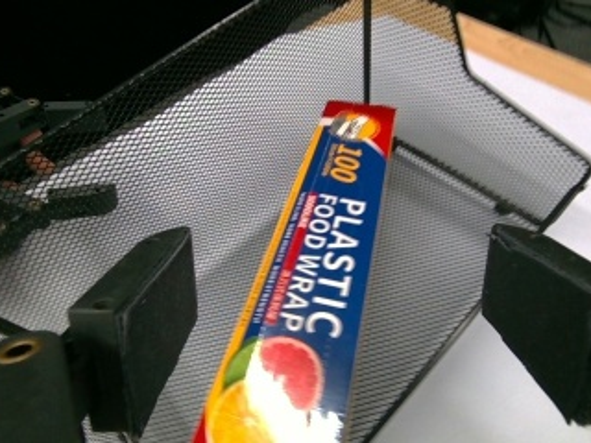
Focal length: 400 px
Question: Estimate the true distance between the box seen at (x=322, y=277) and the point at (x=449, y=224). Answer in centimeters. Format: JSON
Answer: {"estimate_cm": 15.7}

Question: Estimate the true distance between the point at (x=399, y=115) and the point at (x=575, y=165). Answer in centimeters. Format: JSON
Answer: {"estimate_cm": 12.8}

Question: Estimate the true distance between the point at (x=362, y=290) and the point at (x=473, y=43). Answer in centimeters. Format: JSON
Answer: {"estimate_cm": 37.7}

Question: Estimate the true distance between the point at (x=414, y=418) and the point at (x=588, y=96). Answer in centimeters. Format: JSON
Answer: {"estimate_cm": 34.1}

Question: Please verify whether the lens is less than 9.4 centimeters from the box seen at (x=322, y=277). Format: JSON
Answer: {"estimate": false}

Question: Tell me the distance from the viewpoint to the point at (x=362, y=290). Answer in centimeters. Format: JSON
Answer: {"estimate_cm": 17.6}

